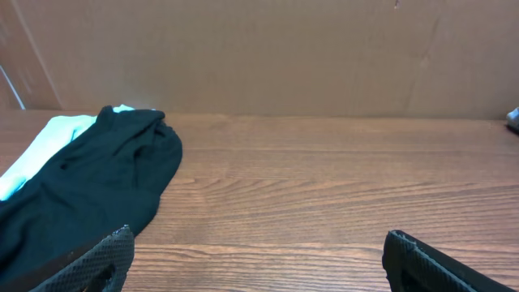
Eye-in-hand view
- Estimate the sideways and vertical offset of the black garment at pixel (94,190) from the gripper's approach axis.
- 21 centimeters to the left; 12 centimeters down
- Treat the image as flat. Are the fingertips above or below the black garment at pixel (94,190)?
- below
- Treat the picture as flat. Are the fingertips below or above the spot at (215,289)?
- above
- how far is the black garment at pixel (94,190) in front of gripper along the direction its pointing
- ~20 centimeters
